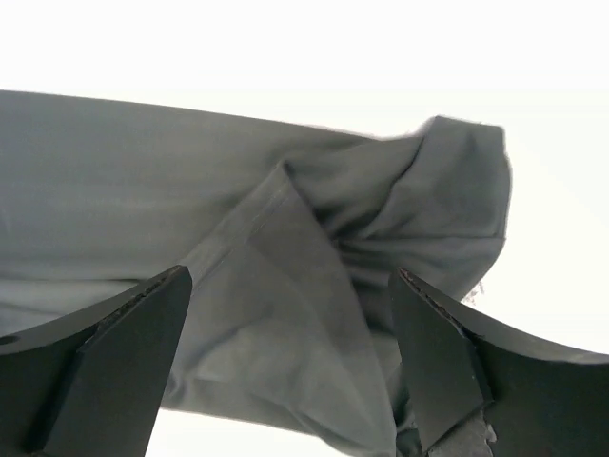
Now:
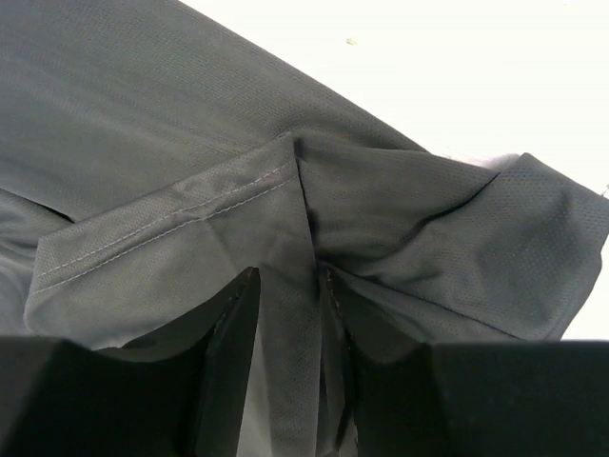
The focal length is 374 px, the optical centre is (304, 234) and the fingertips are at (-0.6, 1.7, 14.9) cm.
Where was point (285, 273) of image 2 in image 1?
[314, 257]
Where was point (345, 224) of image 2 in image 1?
[339, 208]
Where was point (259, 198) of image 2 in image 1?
[276, 214]
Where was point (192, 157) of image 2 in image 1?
[218, 205]
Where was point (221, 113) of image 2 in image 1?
[224, 167]
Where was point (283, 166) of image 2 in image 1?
[283, 186]
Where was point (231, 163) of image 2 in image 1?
[248, 197]
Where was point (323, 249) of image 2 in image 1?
[332, 231]
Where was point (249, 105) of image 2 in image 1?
[243, 154]
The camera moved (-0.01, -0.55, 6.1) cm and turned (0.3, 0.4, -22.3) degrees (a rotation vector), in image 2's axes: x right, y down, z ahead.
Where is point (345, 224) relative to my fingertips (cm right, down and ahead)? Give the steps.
Same point in image 1: (339, 208)
Lens distortion: small
Without the rotation = (339, 208) rotated by (-0.3, -0.4, 22.3) degrees = (343, 225)
Shift in x = 343 - 345 = -2 px, too small to triangulate
Depth by eye ≈ 13.7 cm
Right of the camera = (x - centre x) × depth / focal length = (345 - 304) × 13.7 / 374 = 1.5 cm
Down from the camera = (y - centre y) × depth / focal length = (224 - 234) × 13.7 / 374 = -0.4 cm
Offset = (right, down, depth) - fingertips = (1.5, -0.4, 13.7) - (-0.6, 1.7, 14.9) = (2.1, -2.1, -1.2) cm
Is that point where the fingertips would close? no
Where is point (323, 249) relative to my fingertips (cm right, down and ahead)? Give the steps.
Same point in image 1: (332, 231)
Lens distortion: small
Without the rotation = (332, 231) rotated by (-0.3, -0.4, 22.3) degrees = (328, 243)
Shift in y = 243 - 249 = -6 px, too small to triangulate
Depth by eye ≈ 14.3 cm
Right of the camera = (x - centre x) × depth / focal length = (323 - 304) × 14.3 / 374 = 0.7 cm
Down from the camera = (y - centre y) × depth / focal length = (249 - 234) × 14.3 / 374 = 0.6 cm
Offset = (right, down, depth) - fingertips = (0.7, 0.6, 14.3) - (-0.6, 1.7, 14.9) = (1.3, -1.1, -0.6) cm
Is that point where the fingertips would close? maybe
